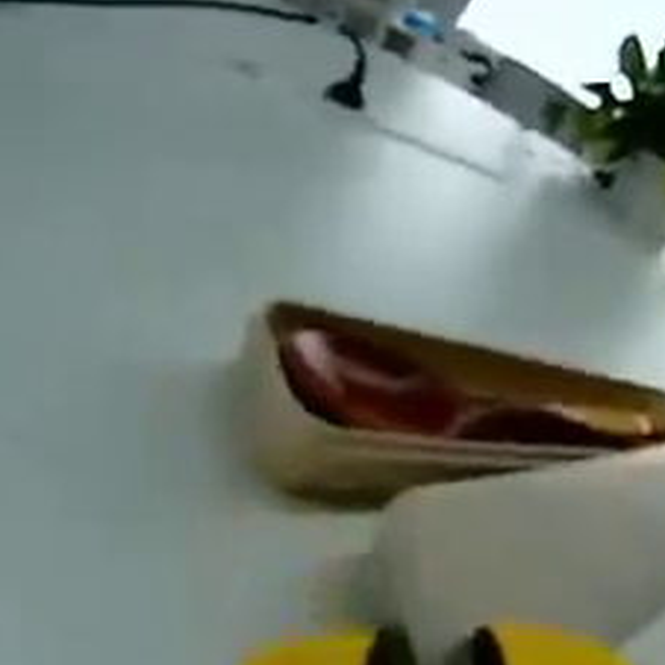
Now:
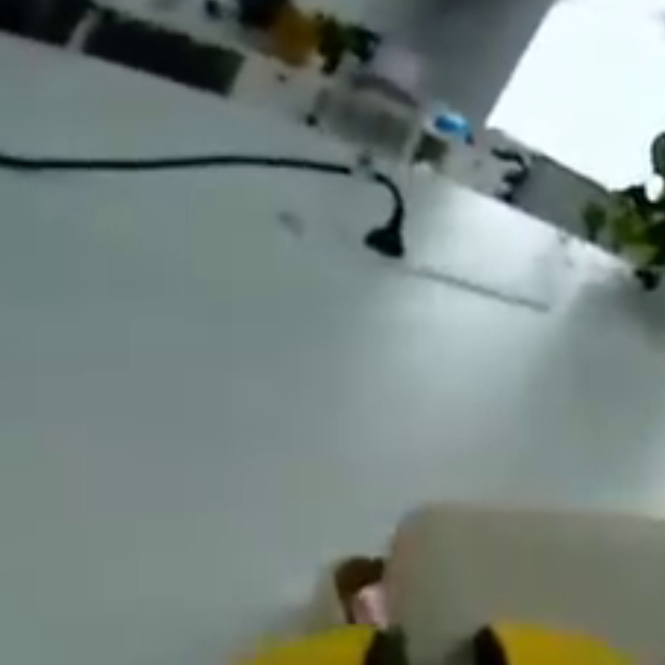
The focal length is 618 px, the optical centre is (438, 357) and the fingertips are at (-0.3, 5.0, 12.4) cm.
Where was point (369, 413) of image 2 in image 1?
[323, 253]
